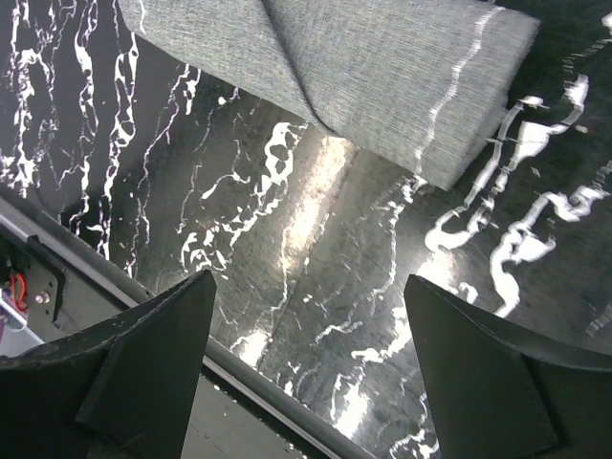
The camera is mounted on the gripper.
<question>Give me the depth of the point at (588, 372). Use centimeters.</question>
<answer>around 5.0 cm</answer>
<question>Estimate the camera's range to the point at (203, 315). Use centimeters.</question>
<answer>around 13.6 cm</answer>
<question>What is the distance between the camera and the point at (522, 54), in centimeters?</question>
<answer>around 18.0 cm</answer>
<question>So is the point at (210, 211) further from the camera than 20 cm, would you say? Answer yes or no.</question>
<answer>yes</answer>
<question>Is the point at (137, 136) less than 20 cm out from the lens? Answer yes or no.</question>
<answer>no</answer>
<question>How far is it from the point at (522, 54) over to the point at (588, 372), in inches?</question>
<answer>around 7.1 in</answer>
